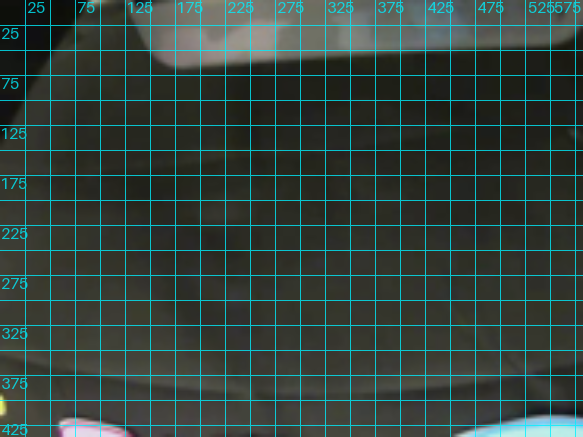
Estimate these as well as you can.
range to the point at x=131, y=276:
46 centimetres
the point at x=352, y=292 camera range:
40 centimetres
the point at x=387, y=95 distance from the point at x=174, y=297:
34 centimetres
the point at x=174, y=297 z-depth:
44 centimetres
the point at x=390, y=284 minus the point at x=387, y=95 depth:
-8 centimetres
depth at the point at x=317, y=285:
41 centimetres
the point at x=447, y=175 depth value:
42 centimetres
